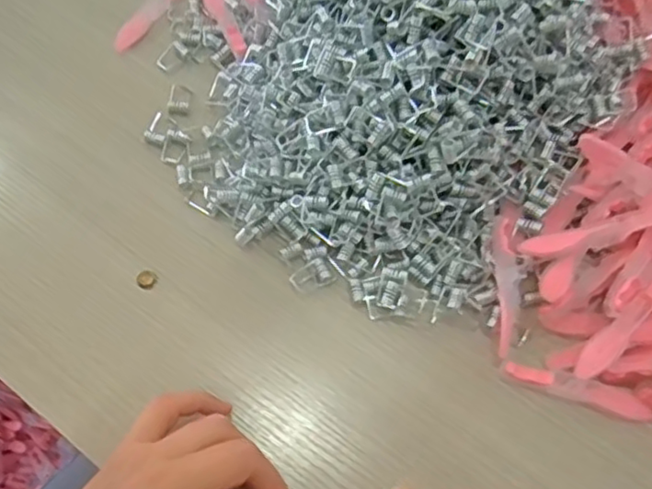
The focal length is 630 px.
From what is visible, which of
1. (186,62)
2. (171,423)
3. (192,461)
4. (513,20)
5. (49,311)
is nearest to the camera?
(192,461)

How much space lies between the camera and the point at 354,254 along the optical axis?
0.37 m

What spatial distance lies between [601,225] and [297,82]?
0.19 m

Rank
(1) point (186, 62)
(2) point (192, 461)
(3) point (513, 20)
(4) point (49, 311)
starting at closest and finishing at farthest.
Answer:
(2) point (192, 461) → (4) point (49, 311) → (3) point (513, 20) → (1) point (186, 62)

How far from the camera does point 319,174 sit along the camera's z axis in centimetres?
37.3

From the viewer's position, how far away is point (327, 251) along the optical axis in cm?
36.8

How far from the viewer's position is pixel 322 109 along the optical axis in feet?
1.25

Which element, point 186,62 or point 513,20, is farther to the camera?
point 186,62

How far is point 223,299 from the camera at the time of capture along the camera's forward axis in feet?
1.15

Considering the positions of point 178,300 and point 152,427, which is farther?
point 178,300

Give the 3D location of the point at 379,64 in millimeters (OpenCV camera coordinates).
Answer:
(28, -101, 380)

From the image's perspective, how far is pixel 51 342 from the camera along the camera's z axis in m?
0.33

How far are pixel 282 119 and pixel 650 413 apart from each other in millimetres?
259

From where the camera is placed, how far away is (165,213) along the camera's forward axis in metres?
0.38

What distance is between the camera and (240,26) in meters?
0.43

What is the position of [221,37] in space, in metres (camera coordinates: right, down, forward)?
(-0.073, -0.140, 0.442)

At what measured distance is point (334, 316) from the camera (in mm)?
354

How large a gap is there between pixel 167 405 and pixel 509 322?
18.7 cm

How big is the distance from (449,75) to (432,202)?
0.07 m

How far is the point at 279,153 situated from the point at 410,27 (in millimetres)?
99

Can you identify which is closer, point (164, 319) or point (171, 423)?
point (171, 423)

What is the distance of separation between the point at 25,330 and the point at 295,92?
212 mm

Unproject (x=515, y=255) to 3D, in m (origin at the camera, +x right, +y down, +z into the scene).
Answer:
(0.103, 0.008, 0.365)
